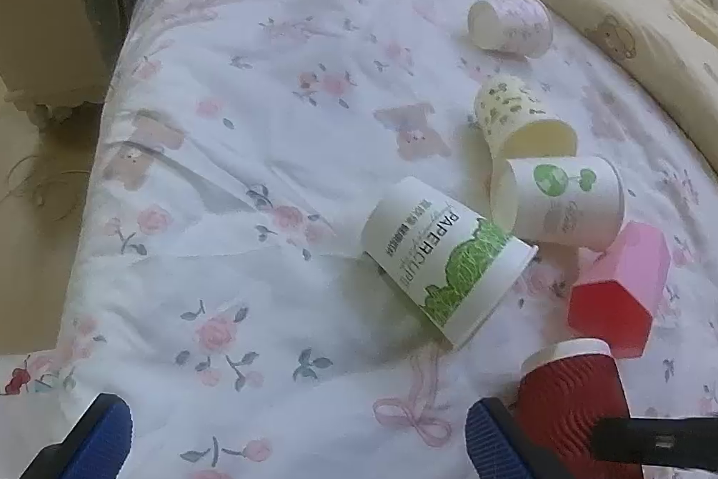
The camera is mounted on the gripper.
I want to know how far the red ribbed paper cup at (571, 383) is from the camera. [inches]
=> 7.5 inches
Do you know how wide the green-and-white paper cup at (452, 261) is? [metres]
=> 0.054 metres
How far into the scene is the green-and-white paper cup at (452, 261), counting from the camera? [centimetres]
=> 20.4 centimetres
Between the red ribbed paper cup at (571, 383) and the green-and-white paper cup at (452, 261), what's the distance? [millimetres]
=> 93 millimetres
